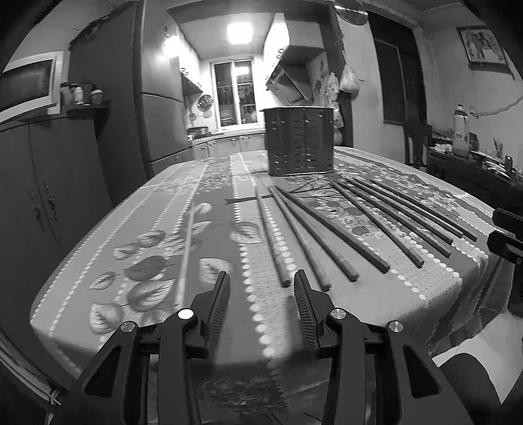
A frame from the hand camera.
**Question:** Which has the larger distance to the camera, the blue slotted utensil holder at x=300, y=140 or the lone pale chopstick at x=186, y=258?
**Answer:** The blue slotted utensil holder is the more distant one.

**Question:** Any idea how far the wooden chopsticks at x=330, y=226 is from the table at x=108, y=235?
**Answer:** Close to 30.7 cm.

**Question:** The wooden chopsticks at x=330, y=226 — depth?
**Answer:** The depth is 20.4 cm.

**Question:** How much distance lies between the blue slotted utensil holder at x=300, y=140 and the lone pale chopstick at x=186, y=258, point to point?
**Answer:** About 31.1 cm.

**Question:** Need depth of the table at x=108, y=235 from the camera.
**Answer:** Approximately 24.0 cm.

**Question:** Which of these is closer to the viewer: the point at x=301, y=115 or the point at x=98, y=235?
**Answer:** Looks like the point at x=98, y=235.

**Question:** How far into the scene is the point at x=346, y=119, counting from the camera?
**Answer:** 143.5 cm from the camera.

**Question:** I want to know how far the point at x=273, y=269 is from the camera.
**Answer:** It's 16.0 cm away.

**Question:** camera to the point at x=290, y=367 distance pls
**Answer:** 8.9 cm or so.

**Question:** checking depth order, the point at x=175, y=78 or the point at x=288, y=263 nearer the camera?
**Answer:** the point at x=288, y=263

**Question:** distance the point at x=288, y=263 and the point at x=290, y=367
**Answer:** About 8.9 cm apart.

